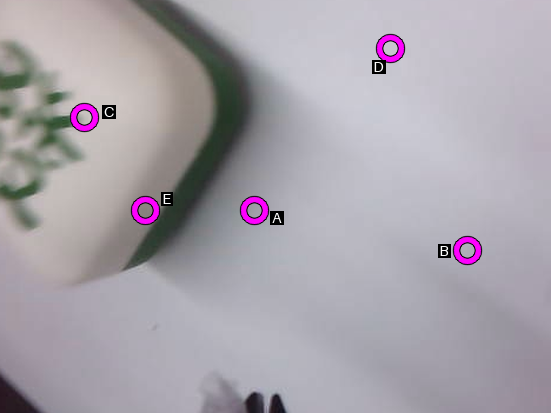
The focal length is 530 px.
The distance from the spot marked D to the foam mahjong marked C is 104 mm.
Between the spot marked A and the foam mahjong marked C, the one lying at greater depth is the spot marked A.
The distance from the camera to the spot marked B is 182 mm.
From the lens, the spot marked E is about 189 mm away.
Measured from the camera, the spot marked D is 181 mm away.
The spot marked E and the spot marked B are 113 mm apart.
